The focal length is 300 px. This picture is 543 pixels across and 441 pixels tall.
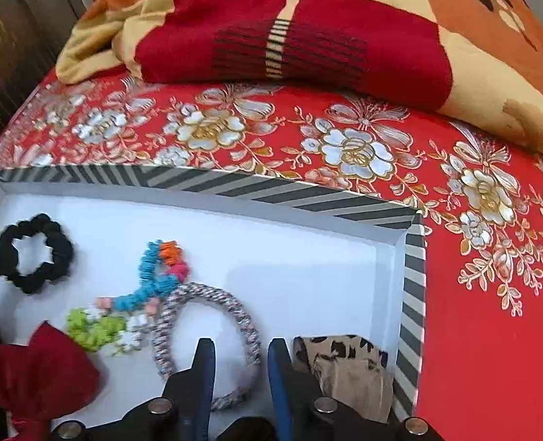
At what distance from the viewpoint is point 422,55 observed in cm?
19.4

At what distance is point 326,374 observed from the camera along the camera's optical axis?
97 mm

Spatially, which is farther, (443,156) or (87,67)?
(87,67)

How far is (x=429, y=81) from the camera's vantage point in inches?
7.77

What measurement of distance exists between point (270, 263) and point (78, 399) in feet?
0.416

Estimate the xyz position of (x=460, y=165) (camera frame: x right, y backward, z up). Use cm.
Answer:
(14.8, -19.8, 4.9)

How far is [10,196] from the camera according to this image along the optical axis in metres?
0.195

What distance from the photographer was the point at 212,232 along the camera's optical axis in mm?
167

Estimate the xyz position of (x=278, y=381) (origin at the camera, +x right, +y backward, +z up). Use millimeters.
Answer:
(3, -88, -52)

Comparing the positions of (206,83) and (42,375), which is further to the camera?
(206,83)

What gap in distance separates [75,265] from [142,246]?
50 millimetres

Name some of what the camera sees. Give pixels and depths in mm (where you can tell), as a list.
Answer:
- red fabric bow (35, 374): 104 mm
- grey braided ring (251, 331)

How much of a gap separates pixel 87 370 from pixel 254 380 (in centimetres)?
8.6

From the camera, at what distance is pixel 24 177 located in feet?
0.572

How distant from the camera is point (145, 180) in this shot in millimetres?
160

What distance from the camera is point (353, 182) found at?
188mm

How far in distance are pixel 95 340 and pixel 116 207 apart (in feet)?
0.294

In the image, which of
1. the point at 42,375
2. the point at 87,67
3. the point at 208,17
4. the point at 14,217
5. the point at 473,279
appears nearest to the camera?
the point at 42,375
